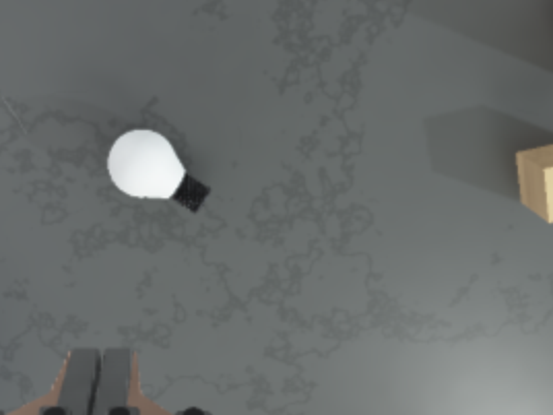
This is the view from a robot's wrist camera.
Give me the depth of the spot at (x=27, y=203). Measure in metres.
Answer: 0.235
the spot at (x=457, y=197) further from lens than the bulb seen at (x=153, y=170)
Answer: Yes
depth from camera for the spot at (x=395, y=98)
Measure in metres.
Answer: 0.236
